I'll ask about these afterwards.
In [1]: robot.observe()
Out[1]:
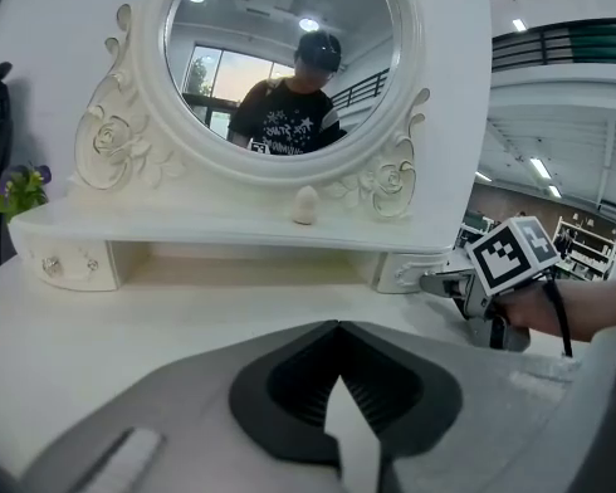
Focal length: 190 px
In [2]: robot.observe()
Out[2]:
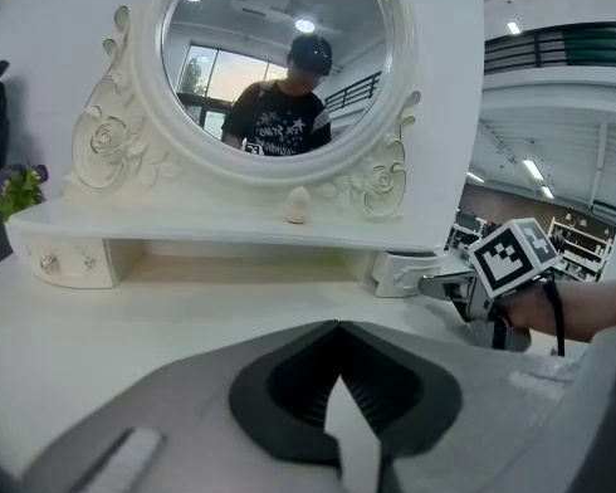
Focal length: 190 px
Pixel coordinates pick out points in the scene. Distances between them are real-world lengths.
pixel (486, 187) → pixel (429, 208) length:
5293mm
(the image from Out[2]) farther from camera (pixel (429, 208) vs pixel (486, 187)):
pixel (486, 187)
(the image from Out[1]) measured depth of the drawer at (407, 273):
309mm
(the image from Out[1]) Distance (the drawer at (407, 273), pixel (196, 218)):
349mm
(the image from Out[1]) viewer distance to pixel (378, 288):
313mm
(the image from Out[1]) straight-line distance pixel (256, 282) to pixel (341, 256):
186mm
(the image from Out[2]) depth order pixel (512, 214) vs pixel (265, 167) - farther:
pixel (512, 214)
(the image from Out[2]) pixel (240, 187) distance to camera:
293mm
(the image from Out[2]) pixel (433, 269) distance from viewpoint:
317mm
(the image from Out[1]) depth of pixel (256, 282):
289mm
